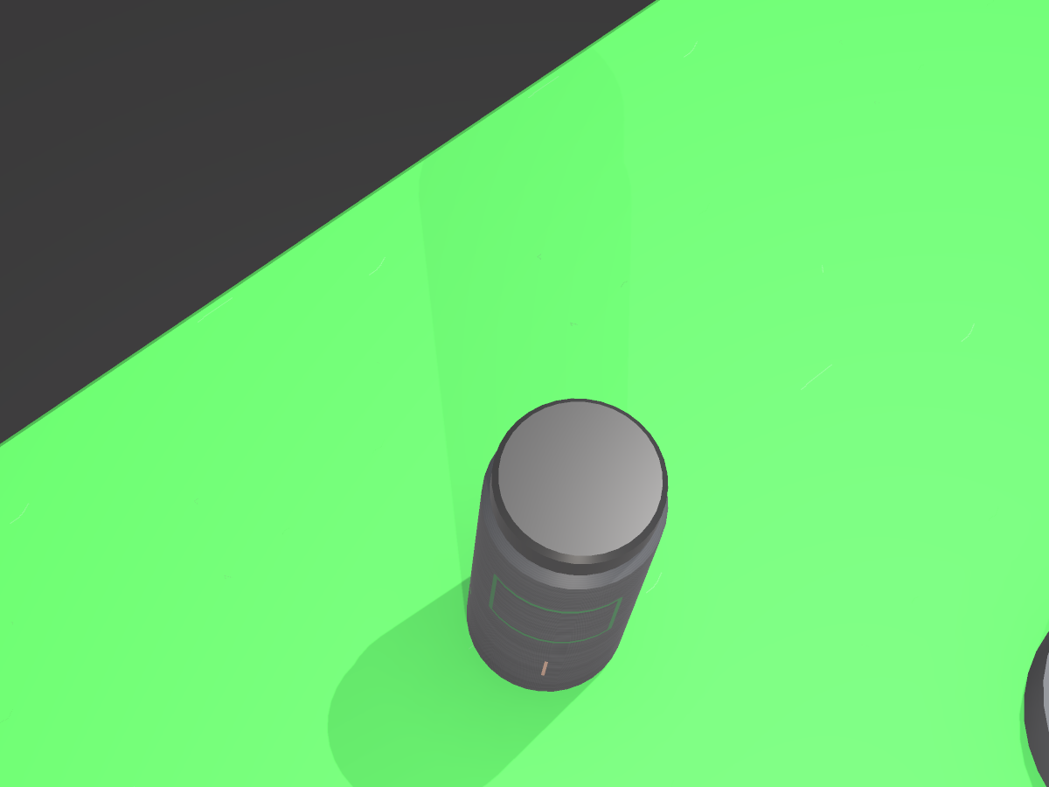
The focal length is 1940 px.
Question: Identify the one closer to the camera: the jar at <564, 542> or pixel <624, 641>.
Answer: Pretty sure it's the jar at <564, 542>.

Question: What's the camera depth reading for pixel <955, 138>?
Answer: 83.8 centimetres from the camera.

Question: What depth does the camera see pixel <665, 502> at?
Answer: Somewhere near 60.2 centimetres.

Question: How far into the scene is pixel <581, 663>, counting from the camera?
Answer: Roughly 69.4 centimetres from the viewpoint.

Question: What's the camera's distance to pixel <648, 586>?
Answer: I'd estimate 74.8 centimetres.

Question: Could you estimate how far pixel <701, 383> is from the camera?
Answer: 78.3 centimetres, roughly.

